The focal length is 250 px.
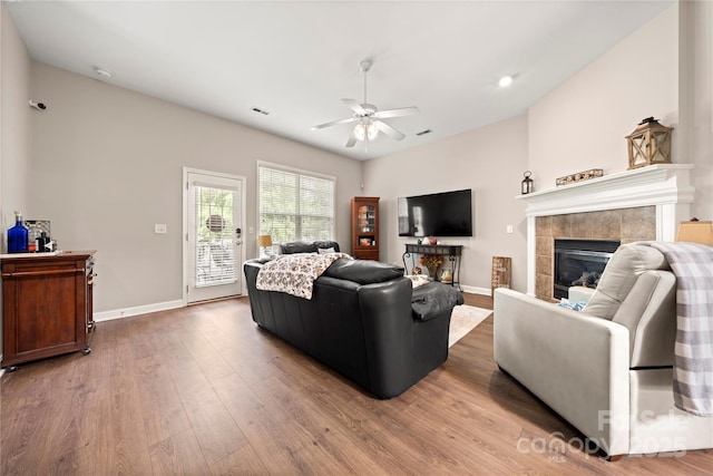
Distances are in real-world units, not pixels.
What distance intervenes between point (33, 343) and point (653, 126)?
548 centimetres

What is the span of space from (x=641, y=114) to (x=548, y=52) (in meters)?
1.07

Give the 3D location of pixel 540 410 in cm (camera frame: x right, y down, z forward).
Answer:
(107, 100, 146)

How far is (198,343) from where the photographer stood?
2426 mm

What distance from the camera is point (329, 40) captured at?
2.46 m

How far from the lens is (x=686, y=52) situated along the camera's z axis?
7.24ft

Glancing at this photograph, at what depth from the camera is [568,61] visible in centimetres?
280

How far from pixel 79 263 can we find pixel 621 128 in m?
5.32

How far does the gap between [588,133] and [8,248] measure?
5777mm

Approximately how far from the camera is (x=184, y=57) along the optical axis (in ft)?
8.89

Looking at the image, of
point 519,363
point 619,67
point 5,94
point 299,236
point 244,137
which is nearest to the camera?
point 519,363

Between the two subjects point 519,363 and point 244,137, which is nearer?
point 519,363

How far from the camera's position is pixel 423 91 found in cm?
336

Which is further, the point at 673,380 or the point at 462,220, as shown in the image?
the point at 462,220

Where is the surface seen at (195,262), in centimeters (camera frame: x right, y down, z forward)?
(-244, 37, 383)

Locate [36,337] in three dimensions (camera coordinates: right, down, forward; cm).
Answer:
(-255, 79, 201)

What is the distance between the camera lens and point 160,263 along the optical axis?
11.6 feet

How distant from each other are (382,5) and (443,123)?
2.57 metres

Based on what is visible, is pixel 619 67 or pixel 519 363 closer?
pixel 519 363

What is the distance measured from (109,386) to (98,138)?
3.01 m

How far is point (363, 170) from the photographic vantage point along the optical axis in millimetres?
6496

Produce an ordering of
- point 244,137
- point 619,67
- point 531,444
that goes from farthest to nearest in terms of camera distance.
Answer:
point 244,137, point 619,67, point 531,444

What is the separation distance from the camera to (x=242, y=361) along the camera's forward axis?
208 cm
